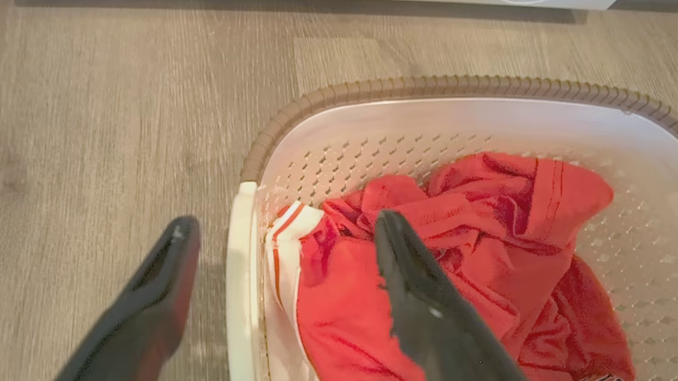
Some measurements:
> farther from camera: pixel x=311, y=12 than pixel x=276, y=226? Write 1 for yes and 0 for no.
1
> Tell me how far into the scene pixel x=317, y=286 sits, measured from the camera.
about 290 mm
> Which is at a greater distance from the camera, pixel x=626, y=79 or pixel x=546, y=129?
pixel x=626, y=79
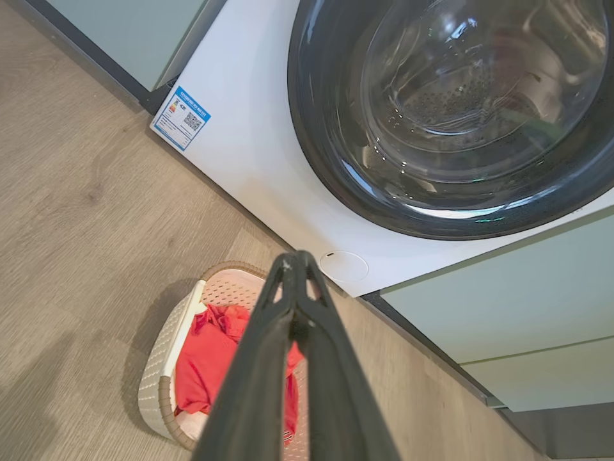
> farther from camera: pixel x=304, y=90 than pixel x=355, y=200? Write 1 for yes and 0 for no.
0
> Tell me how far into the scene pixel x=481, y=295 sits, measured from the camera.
about 705 mm
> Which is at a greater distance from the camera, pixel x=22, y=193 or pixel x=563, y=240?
pixel x=563, y=240
